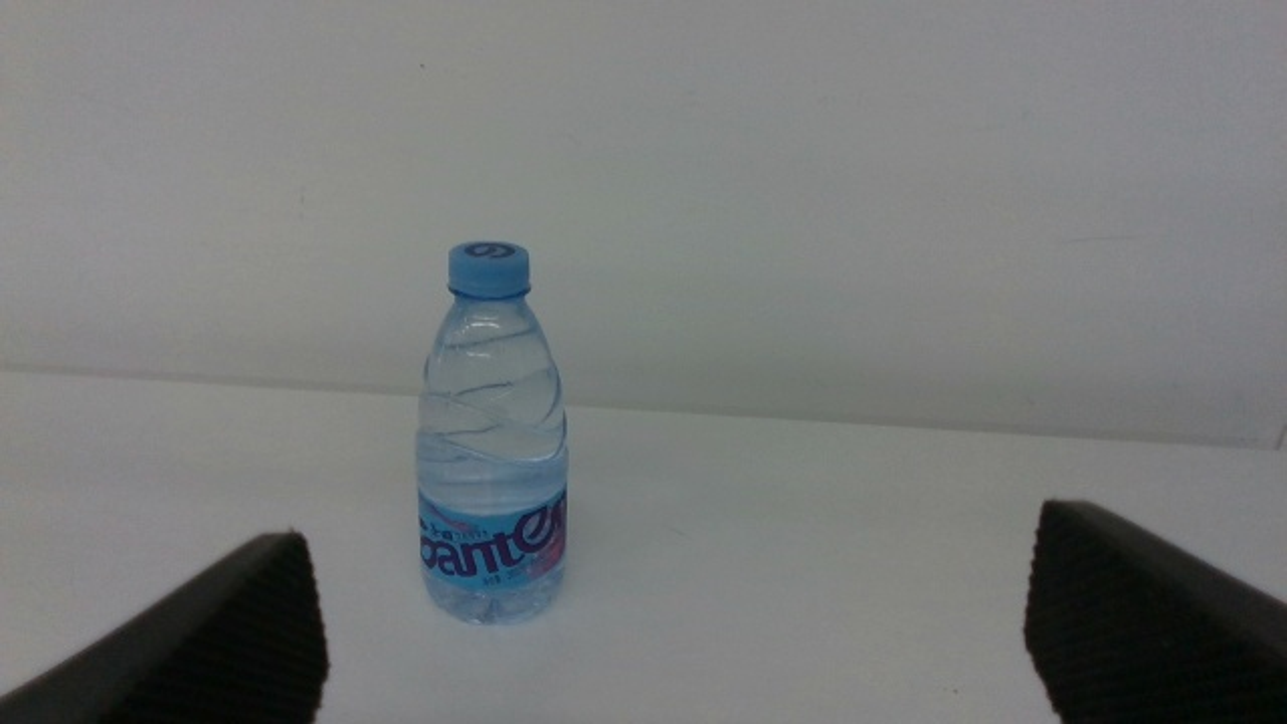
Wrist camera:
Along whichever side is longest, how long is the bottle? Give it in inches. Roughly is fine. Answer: 7 inches
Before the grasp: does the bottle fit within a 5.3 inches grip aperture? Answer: Yes
